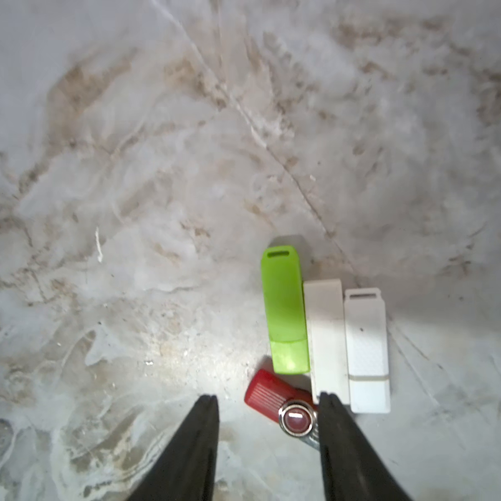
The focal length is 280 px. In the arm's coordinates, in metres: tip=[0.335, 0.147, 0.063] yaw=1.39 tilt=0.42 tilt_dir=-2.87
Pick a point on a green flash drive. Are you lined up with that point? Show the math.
Green flash drive: pixel (284, 308)
Where the gripper would land: (287, 354)
Offset right in the image ≈ -0.001 m
Offset up in the image ≈ 0.021 m
Image right, in the arm's axes = (cos(yaw), sin(yaw)) = (cos(1.39), sin(1.39)) = (0.180, 0.984)
Image up, in the arm's axes = (-sin(yaw), cos(yaw)) = (-0.984, 0.180)
Move = offset right · image right + offset up · image up = -0.001 · (0.180, 0.984) + 0.021 · (-0.984, 0.180) = (-0.021, 0.003) m
New position = tip + move = (0.335, 0.147) + (-0.021, 0.003) = (0.314, 0.150) m
Distance to move = √((-0.021)² + 0.003²) = 0.021 m
Lined up (within 0.02 m)? 0.021 ≥ 0.02, so no
